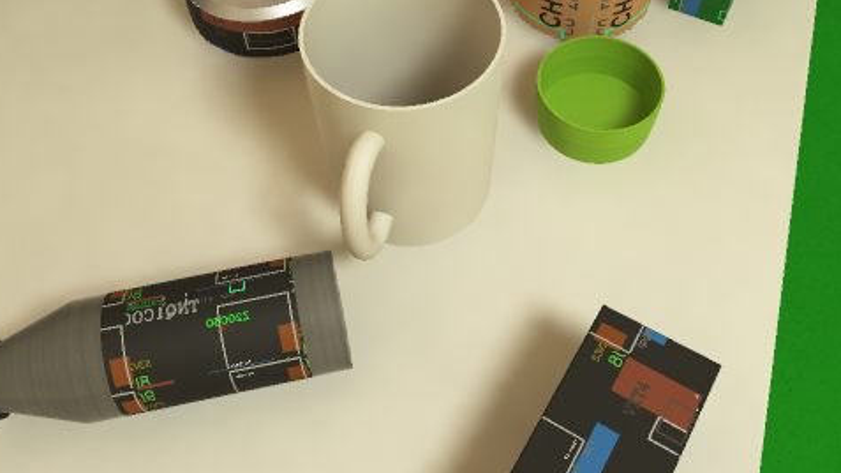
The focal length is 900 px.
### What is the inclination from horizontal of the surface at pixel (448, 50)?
89°

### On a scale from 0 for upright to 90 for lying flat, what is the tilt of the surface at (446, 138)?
1°

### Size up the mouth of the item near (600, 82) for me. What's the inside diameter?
54 millimetres

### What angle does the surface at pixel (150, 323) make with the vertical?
84°

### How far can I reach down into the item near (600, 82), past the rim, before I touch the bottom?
23 millimetres

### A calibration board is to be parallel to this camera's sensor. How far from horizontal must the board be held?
30°

